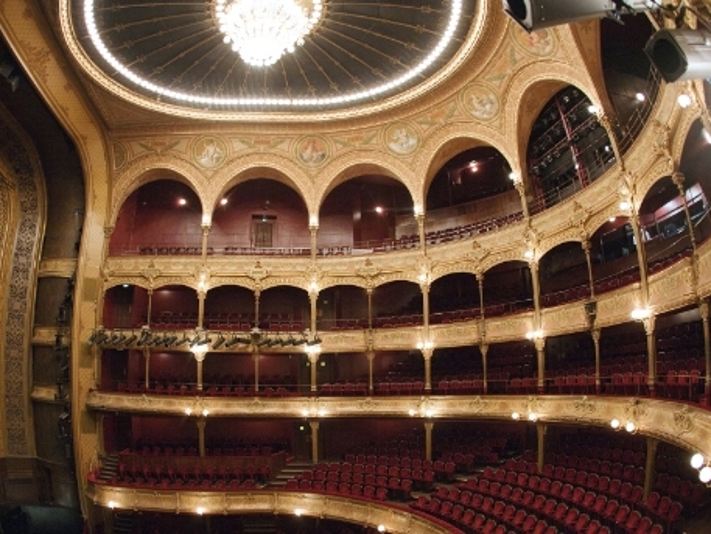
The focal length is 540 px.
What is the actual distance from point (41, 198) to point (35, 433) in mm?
7827

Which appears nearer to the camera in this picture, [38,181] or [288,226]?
[38,181]

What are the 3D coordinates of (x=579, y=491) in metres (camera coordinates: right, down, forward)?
(4.50, 4.51, 11.07)

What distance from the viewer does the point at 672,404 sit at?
29.9ft

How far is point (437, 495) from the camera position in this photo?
13.7 meters

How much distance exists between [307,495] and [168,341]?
6.71m

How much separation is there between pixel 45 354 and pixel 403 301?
522 inches

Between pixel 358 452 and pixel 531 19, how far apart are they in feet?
55.5

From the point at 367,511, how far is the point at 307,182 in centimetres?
1143

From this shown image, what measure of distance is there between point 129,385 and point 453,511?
1264cm

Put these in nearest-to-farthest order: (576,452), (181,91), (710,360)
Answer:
(710,360), (576,452), (181,91)

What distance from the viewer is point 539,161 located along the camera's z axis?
60.6ft

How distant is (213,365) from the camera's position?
21.4 meters

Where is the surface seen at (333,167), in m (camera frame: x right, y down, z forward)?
(-0.81, -3.66, 19.95)

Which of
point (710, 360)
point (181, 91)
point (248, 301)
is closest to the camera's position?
point (710, 360)

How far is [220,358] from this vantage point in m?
21.4

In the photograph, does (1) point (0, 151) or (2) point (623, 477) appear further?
(1) point (0, 151)

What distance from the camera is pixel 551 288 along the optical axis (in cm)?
1929

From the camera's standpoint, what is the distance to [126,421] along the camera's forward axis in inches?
774

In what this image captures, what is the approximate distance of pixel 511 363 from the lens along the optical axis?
18780 mm

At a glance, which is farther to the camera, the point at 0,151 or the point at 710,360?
the point at 0,151

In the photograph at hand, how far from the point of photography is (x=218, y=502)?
15.4 metres

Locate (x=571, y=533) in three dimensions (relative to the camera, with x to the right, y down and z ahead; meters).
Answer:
(4.04, 4.97, 10.28)
